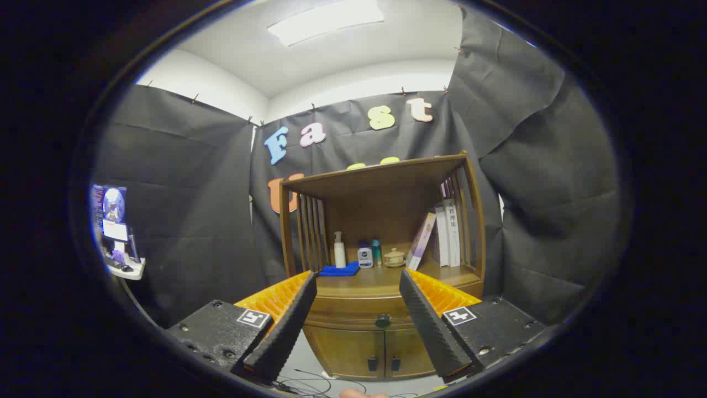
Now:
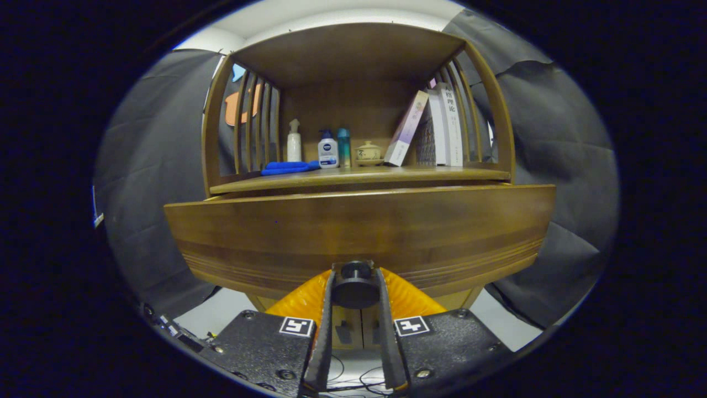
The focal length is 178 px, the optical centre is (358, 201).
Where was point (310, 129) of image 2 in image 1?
[350, 234]
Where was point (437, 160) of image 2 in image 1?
[442, 263]
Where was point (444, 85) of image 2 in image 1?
[448, 202]
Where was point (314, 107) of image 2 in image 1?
[352, 217]
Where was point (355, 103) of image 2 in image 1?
[383, 213]
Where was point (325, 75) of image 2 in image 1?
[358, 191]
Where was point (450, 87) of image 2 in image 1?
[453, 202]
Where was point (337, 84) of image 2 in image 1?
[368, 196]
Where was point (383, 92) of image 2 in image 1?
[404, 201]
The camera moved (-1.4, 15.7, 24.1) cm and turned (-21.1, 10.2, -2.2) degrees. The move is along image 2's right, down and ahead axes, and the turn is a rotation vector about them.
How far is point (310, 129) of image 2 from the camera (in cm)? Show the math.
Match in image 1: (350, 234)
Lens distortion: too large to triangulate
Estimated depth ≈ 53.4 cm
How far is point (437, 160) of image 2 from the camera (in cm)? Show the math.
Match in image 1: (442, 263)
Lens distortion: too large to triangulate
Estimated depth ≈ 40.1 cm
